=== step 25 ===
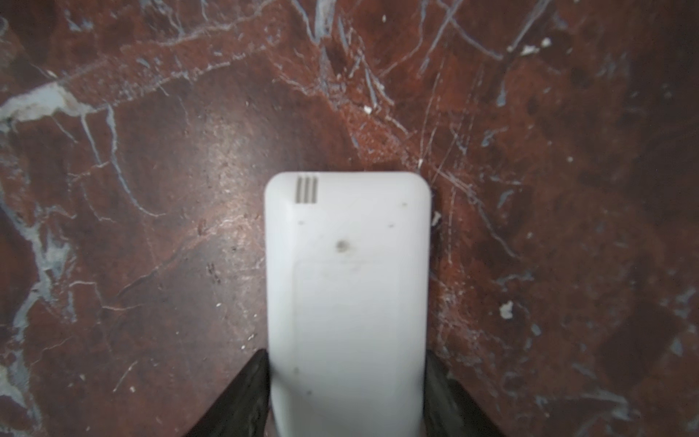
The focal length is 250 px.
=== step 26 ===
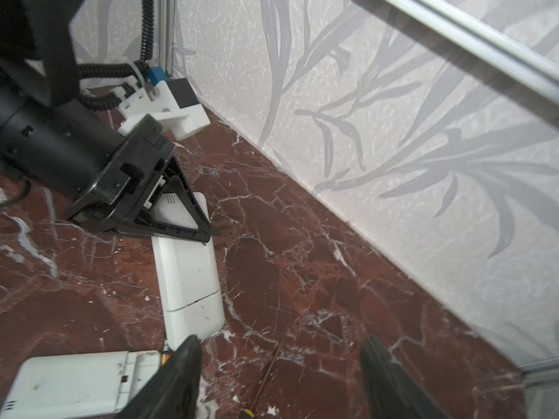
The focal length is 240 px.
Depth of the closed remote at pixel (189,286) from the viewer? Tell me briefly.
The closed remote at pixel (189,286) has a depth from the camera of 210 mm.
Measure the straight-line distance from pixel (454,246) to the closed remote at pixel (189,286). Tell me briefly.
Measured point to point, pixel (454,246) and the closed remote at pixel (189,286) are 552 mm apart.
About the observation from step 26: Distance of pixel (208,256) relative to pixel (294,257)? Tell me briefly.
Going straight from pixel (294,257) to pixel (208,256) covers 264 mm.
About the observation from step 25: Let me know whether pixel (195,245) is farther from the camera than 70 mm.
yes
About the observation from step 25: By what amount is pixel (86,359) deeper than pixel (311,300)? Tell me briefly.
Taking pixel (311,300) as the reference, pixel (86,359) is farther away by 31 mm.
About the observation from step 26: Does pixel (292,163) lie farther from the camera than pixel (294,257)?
yes
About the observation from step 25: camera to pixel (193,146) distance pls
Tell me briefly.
The depth of pixel (193,146) is 94 mm.
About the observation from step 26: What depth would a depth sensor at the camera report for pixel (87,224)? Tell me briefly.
The depth of pixel (87,224) is 169 mm.
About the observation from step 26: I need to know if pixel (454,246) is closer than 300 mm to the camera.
no
